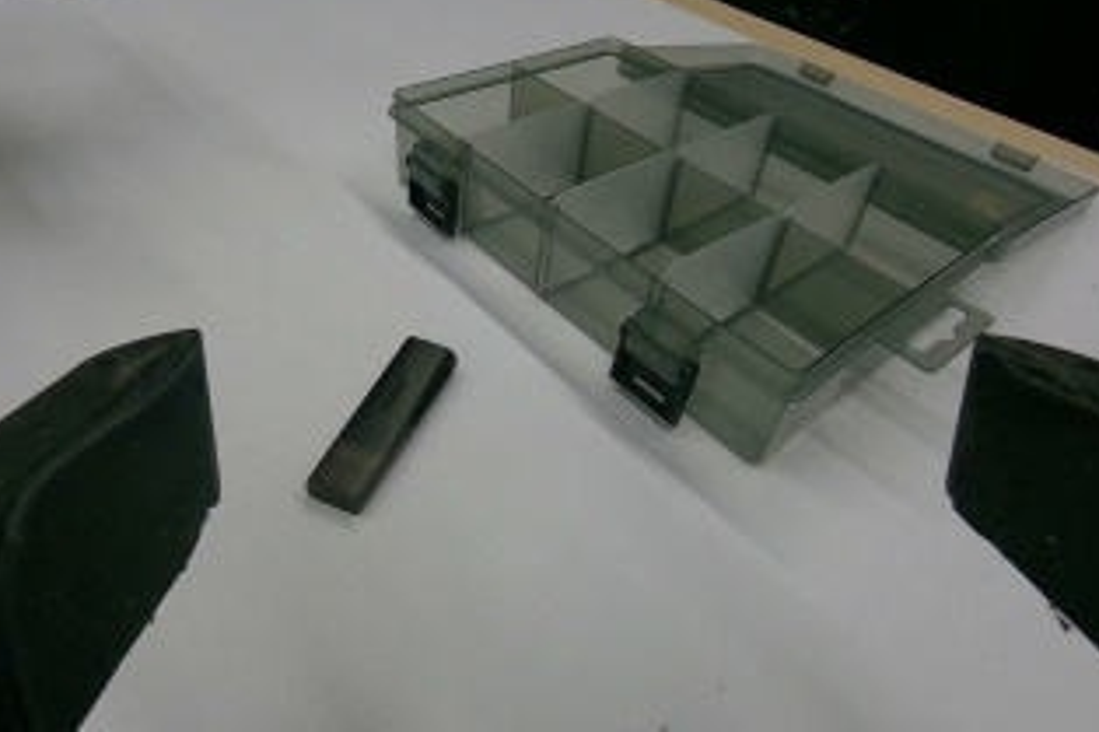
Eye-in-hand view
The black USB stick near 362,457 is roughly 17 millimetres across.
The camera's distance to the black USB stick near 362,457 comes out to 207 millimetres.
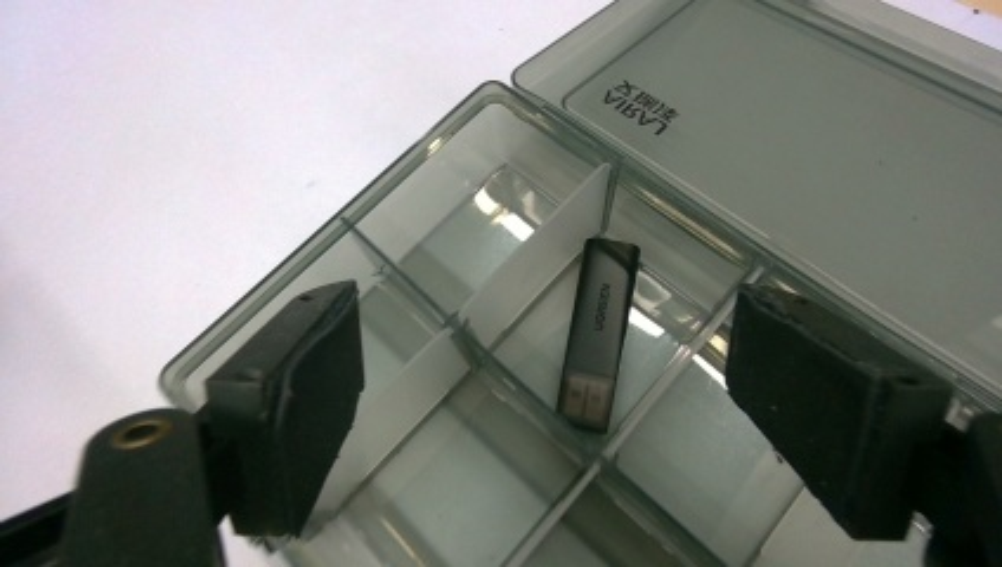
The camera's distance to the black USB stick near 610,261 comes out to 164 millimetres.
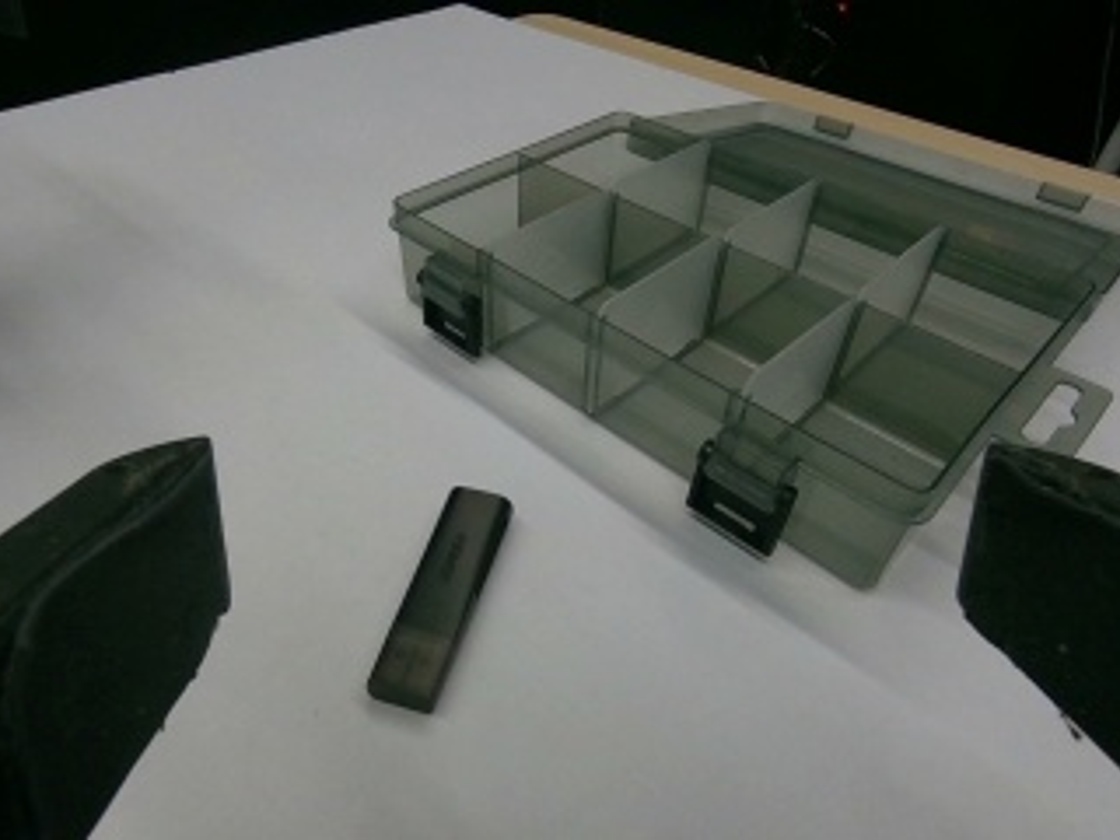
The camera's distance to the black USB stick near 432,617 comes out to 182 millimetres.
